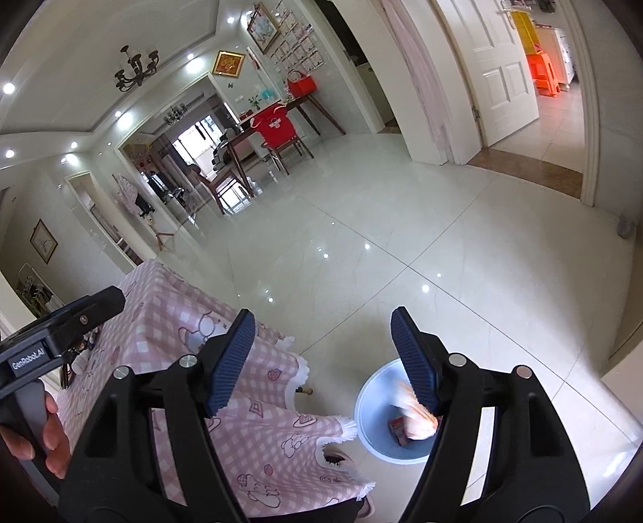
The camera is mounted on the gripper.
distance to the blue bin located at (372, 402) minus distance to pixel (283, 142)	-7 feet.
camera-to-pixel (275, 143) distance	8 feet.
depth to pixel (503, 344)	2 feet.
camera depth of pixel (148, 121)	10 feet.
